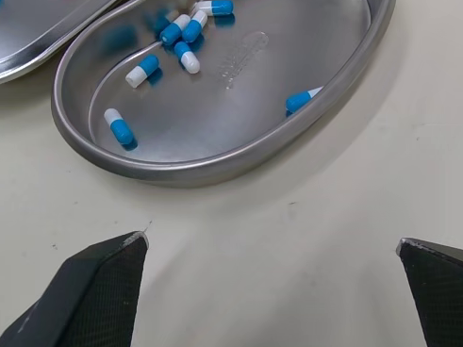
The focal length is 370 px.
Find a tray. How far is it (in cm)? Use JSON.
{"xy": [205, 127], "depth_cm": 17.1}
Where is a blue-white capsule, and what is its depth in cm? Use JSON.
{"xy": [194, 26], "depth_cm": 19.0}
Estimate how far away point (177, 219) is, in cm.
15.3
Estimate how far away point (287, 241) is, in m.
0.143
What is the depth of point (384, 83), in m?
0.171
